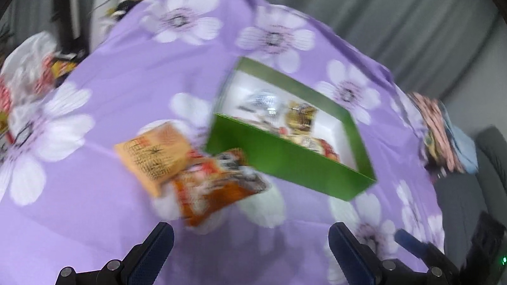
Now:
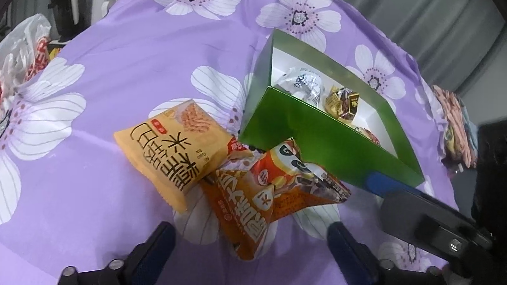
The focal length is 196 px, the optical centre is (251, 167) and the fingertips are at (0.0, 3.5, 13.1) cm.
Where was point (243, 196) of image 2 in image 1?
[193, 186]
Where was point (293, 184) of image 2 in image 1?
[228, 179]
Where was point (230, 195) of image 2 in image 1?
[186, 186]
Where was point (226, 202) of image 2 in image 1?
[184, 191]
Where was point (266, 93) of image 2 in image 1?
[214, 117]
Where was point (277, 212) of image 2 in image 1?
[222, 199]
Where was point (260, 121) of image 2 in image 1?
[218, 136]
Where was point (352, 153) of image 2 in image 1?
[294, 160]
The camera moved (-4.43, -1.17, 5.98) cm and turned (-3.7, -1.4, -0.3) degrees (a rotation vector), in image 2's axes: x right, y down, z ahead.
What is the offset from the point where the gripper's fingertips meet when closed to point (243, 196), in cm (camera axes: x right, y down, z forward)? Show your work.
Same point in image 1: (193, 186)
Lens distortion: small
With the camera's turn undone = (193, 186) rotated by (3.7, 1.4, 0.3) degrees = (198, 173)
Disparity in x = 198 - 243 = -45 px
Pixels from centre = 198 - 251 = -53 px
Depth = (focal length · move right - pixels from centre · move ahead) / disparity = (196 · (-4.43) - (-53) · 5.98) / (-45) = (-868.28 - (-316.94)) / (-45) = -551.34 / (-45) = 12.3 cm
Right of the camera = (x - centre x) · depth / focal length = (243 - 251) · 12.3 / 196 = -0.5 cm
Down from the camera = (y - centre y) · depth / focal length = (196 - 167) · 12.3 / 196 = 1.8 cm
Offset = (right, down, depth) - fingertips = (-0.5, 1.8, 12.3) - (0.0, 3.5, 13.1) = (-0.5, -1.7, -0.8) cm
If I closed now, would that point be between the fingertips? no
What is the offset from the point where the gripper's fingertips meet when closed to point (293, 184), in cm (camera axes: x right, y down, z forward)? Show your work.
Same point in image 1: (228, 179)
Lens distortion: small
With the camera's turn undone = (228, 179) rotated by (3.7, 1.4, 0.3) degrees = (233, 166)
Disparity in x = 233 - 293 = -60 px
Pixels from centre = 233 - 251 = -18 px
Depth = (focal length · move right - pixels from centre · move ahead) / disparity = (196 · (-4.43) - (-18) · 5.98) / (-60) = (-868.28 - (-107.64)) / (-60) = -760.64 / (-60) = 12.7 cm
Right of the camera = (x - centre x) · depth / focal length = (293 - 251) · 12.7 / 196 = 2.7 cm
Down from the camera = (y - centre y) · depth / focal length = (184 - 167) · 12.7 / 196 = 1.1 cm
Offset = (right, down, depth) - fingertips = (2.7, 1.1, 12.7) - (0.0, 3.5, 13.1) = (2.7, -2.4, -0.4) cm
If I closed now, would that point be between the fingertips? no
